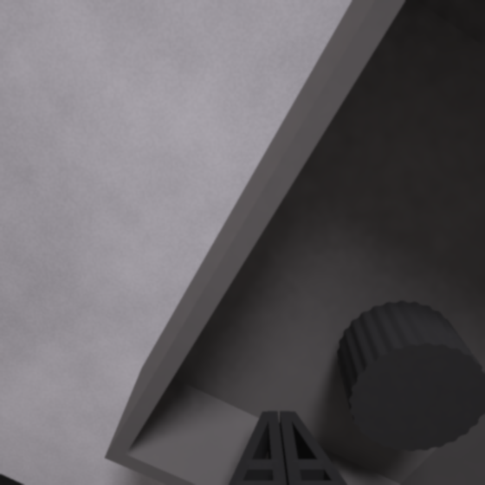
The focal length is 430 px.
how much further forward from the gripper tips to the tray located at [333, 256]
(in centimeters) 1.4 cm
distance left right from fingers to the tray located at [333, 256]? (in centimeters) right 1.6 cm
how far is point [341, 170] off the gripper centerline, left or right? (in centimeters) right 1.6 cm
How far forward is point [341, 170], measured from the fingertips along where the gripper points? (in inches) 0.5 in
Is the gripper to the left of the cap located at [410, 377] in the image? yes
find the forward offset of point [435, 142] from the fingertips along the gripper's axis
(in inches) 0.5 in
